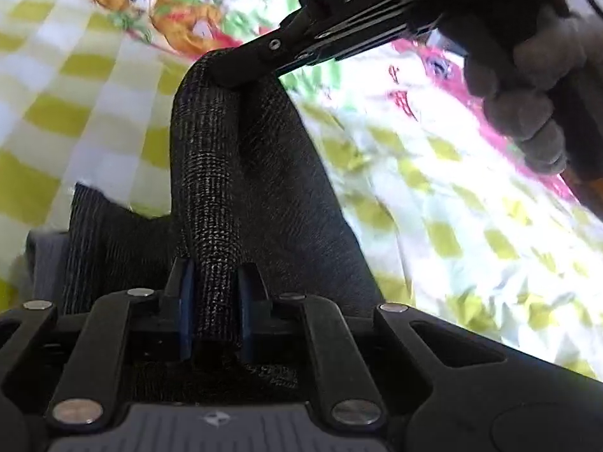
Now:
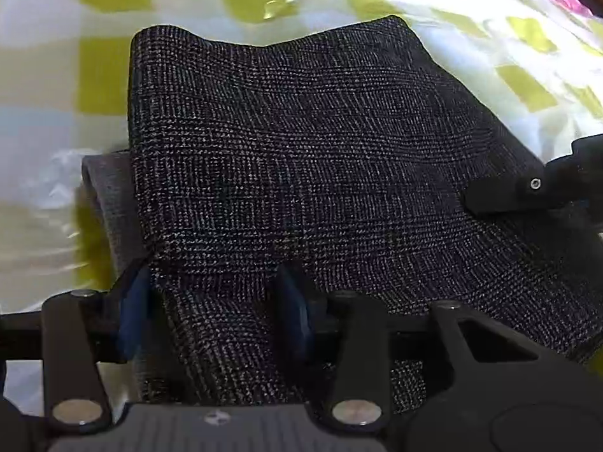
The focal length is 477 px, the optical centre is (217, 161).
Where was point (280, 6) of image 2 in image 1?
[357, 164]
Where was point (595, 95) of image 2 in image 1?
[553, 259]
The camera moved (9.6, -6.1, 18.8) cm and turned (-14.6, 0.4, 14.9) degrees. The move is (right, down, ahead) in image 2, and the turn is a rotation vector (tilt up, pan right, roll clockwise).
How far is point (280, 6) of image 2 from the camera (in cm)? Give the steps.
Same point in image 1: (357, 164)
Lens distortion: too large to triangulate
Depth by eye: about 35.3 cm
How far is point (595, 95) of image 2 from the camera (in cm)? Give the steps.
Same point in image 1: (553, 259)
Lens distortion: too large to triangulate
Depth by eye: about 37.1 cm
